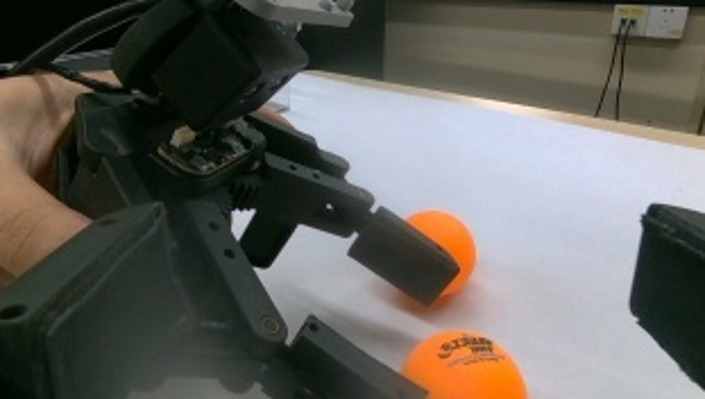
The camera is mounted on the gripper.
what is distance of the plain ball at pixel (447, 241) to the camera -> 21.5 cm.
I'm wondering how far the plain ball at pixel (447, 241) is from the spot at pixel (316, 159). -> 6.7 cm.
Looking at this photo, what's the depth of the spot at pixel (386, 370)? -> 12.4 cm.
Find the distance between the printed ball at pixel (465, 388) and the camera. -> 13.7 cm.
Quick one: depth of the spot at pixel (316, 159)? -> 20.5 cm.
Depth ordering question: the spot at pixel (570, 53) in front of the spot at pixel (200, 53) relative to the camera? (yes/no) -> No.
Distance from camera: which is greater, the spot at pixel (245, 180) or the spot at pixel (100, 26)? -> The spot at pixel (245, 180).
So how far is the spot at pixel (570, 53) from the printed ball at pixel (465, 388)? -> 154.8 cm.
